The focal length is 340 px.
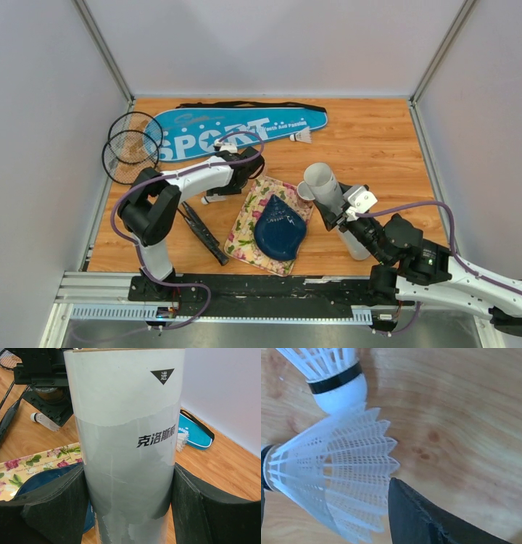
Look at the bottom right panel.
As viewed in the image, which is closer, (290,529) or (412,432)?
(412,432)

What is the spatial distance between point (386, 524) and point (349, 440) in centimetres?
5.8

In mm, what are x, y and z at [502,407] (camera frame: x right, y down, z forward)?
(49, -17, 165)

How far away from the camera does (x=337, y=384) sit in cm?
15.3

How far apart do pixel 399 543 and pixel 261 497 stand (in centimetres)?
5.8

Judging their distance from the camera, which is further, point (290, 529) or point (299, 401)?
point (290, 529)

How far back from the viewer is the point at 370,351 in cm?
16.8

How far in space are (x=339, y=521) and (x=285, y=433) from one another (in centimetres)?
6.2

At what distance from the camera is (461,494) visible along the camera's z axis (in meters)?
0.179

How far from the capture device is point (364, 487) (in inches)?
6.53

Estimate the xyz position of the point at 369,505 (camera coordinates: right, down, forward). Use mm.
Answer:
(-12, 30, 169)

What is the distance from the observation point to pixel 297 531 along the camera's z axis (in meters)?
0.204

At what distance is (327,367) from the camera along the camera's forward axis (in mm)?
153

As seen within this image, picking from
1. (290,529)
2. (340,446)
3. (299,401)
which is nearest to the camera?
(340,446)

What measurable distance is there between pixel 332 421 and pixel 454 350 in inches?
2.55

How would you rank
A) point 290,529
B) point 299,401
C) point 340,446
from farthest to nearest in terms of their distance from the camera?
point 290,529 > point 299,401 > point 340,446

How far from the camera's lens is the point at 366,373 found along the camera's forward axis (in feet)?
0.560

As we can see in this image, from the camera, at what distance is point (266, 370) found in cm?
17.9

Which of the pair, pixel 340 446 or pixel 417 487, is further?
pixel 417 487

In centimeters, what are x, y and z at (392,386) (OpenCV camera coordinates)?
(0.0, -3.0, 17.0)

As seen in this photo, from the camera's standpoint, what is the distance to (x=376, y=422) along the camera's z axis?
0.168m

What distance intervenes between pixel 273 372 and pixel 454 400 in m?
0.098

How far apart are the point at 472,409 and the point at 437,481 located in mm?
40
